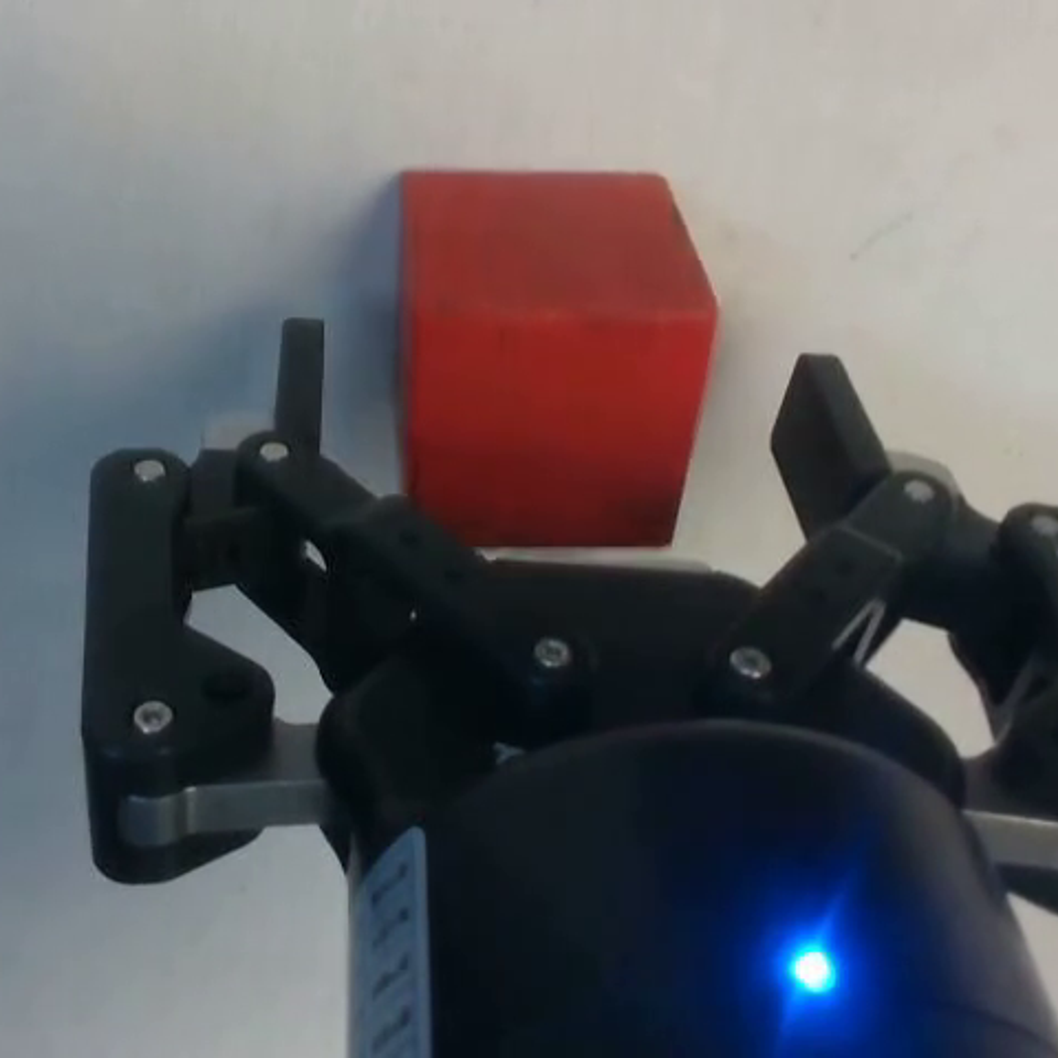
The estimated width of the red cube is 4.9 centimetres.
